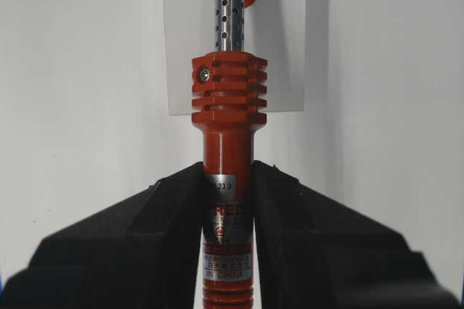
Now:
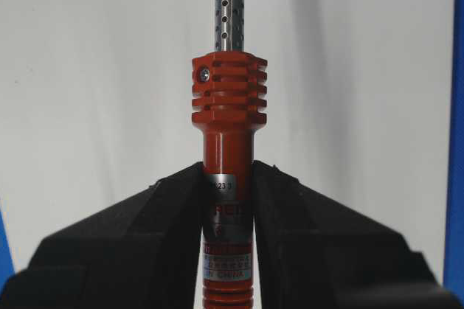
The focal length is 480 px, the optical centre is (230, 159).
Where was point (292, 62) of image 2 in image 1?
hidden
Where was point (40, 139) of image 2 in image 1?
hidden
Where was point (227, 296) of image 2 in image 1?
moved
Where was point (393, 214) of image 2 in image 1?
out of view
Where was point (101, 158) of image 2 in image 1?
hidden
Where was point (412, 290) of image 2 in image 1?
on the gripper
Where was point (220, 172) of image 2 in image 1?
moved
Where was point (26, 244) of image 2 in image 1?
out of view
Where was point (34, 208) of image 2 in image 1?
out of view
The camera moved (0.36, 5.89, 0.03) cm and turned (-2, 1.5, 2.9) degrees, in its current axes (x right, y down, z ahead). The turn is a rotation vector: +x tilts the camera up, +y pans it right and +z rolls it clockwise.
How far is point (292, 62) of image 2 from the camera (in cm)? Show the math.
In image 1: hidden, so can't triangulate
Depth ≈ 22.4 cm
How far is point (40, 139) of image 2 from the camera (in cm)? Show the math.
In image 1: hidden, so can't triangulate
Depth ≈ 22.4 cm
